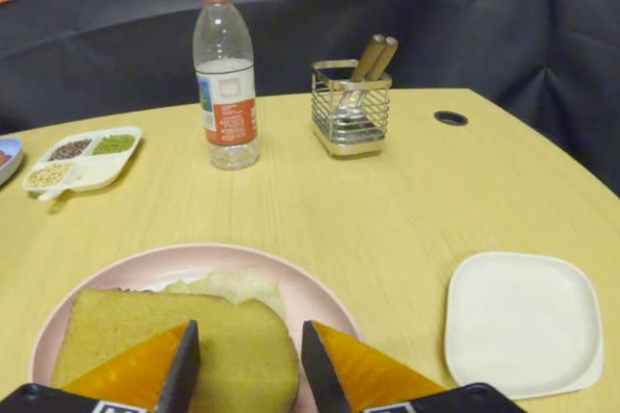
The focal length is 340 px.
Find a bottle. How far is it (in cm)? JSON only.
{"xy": [224, 47], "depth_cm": 31.2}
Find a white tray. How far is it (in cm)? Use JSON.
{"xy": [94, 170], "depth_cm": 39.9}
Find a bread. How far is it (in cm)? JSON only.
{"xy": [247, 385], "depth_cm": 13.0}
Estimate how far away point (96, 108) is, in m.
0.687
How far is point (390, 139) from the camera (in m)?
0.448
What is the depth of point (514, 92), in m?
0.687
